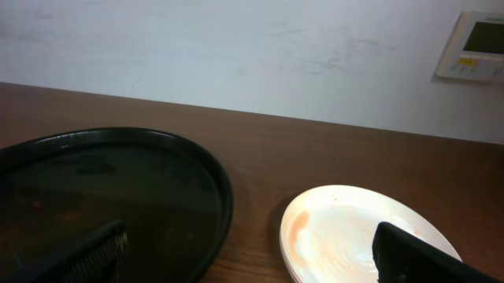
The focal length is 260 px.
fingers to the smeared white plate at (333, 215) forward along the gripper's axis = 19.4 cm.
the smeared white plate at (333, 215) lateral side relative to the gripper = Right.
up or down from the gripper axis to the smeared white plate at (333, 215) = Down.
